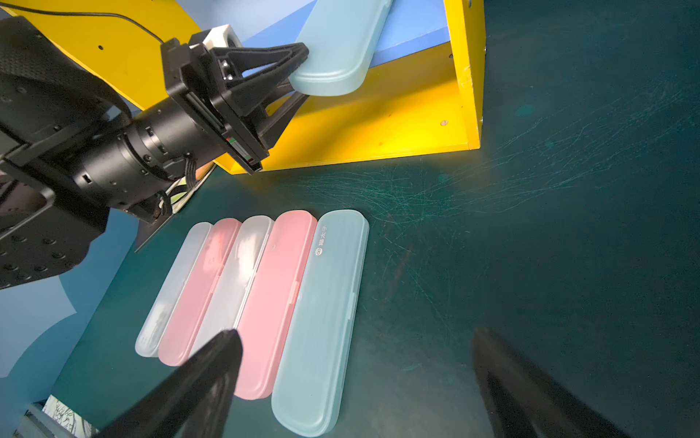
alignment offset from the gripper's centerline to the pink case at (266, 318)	108 millimeters left; 168 millimeters down
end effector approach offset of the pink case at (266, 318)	153 millimeters
